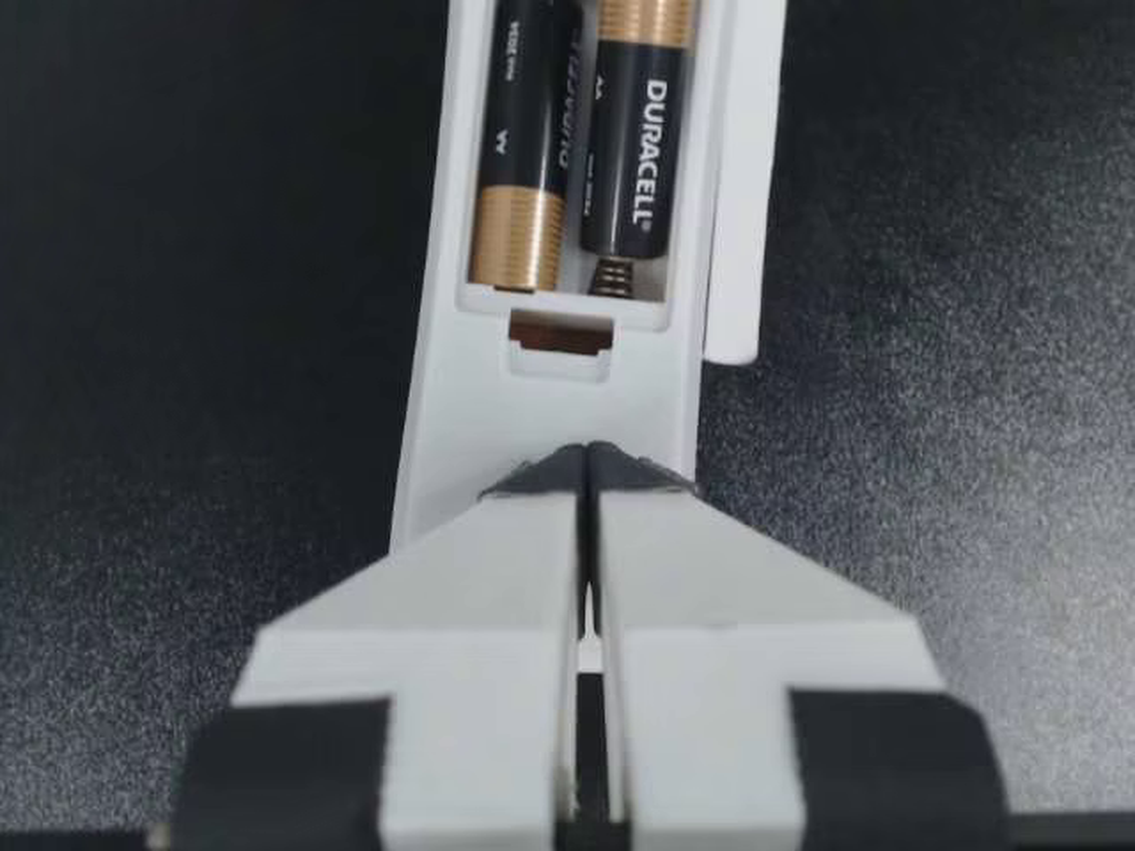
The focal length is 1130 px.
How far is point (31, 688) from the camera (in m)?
0.172
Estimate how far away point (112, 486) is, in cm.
17.4
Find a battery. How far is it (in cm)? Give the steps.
Pixel: (534, 71)
Edge pixels: (483, 139), (572, 148)
Span in the image = sqrt((572 - 483)**2 + (148 - 139)**2) = 89 px
True span ~ 1.3 cm
Depth = focal length * true span / span in the image = 1130 * 1.3 / 89 = 16.5 cm
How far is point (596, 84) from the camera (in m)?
0.158
